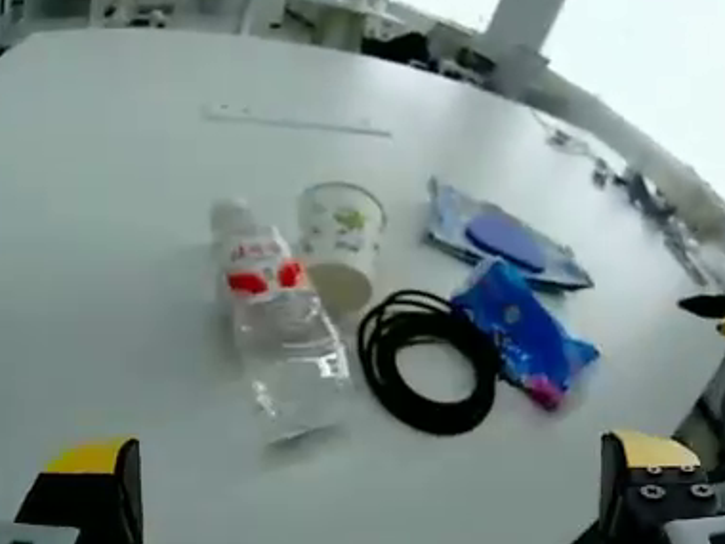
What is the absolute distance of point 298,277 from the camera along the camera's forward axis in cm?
23.9

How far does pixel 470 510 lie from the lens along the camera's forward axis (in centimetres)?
21.2

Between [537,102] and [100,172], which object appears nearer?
[100,172]

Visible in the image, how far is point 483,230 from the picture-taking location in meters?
0.45

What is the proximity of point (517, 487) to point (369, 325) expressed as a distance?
16.2cm

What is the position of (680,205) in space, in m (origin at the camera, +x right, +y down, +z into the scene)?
(1.204, -0.251, 1.171)

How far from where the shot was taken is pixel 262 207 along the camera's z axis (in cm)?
37.2

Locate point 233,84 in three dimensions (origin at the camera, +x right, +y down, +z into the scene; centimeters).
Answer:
(-21.5, -31.2, 60.1)

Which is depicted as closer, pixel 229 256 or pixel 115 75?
pixel 229 256

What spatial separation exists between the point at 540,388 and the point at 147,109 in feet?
1.82

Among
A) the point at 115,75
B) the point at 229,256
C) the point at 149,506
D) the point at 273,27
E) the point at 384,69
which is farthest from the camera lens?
the point at 273,27

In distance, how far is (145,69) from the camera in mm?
565

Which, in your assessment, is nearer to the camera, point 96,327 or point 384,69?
point 96,327

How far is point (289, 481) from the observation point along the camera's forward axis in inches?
7.73

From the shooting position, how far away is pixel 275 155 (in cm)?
45.6

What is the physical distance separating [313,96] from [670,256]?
0.87 meters

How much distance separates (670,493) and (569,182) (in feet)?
2.93

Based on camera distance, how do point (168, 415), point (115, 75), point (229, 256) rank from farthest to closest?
point (115, 75)
point (229, 256)
point (168, 415)

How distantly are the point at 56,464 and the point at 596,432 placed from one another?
36.7 centimetres

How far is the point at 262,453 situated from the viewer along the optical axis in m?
0.20

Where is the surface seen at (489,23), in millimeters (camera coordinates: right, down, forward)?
(1040, -2016, 2736)

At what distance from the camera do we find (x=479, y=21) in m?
2.91

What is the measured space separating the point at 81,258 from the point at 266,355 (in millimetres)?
170
